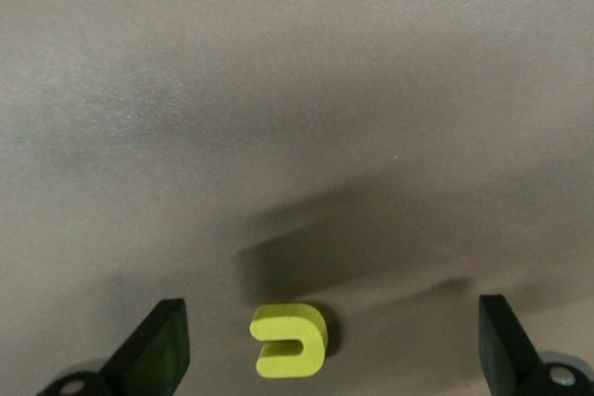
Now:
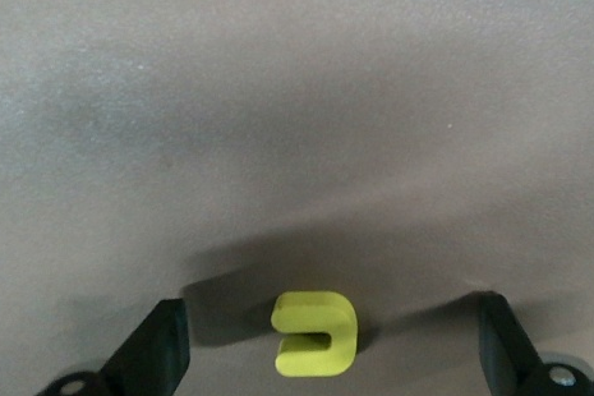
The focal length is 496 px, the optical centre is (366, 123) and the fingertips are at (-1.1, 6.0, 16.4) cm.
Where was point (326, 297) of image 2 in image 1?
[298, 308]
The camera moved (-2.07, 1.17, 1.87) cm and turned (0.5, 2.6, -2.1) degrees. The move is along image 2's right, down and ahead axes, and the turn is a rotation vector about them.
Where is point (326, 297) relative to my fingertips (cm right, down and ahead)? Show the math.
Same point in image 1: (298, 308)
Lens distortion: small
Without the rotation = (298, 308) rotated by (-0.5, -2.6, 2.1) degrees = (268, 311)
Shift in x = 268 - 326 = -58 px
Pixels from centre = 268 - 366 = -98 px
Depth = (focal length × move right - pixels from centre × move ahead) / shift = (496 × (-2.07) - (-98) × 1.87) / (-58) = (-1026.72 - (-183.26)) / (-58) = -843.46 / (-58) = 14.5 cm
Right of the camera = (x - centre x) × depth / focal length = (326 - 366) × 14.5 / 496 = -1.2 cm
Down from the camera = (y - centre y) × depth / focal length = (297 - 123) × 14.5 / 496 = 5.1 cm
Offset = (right, down, depth) - fingertips = (-1.2, 5.1, 14.5) - (-1.1, 6.0, 16.4) = (-0.1, -0.9, -1.9) cm
Is that point where the fingertips would close? maybe
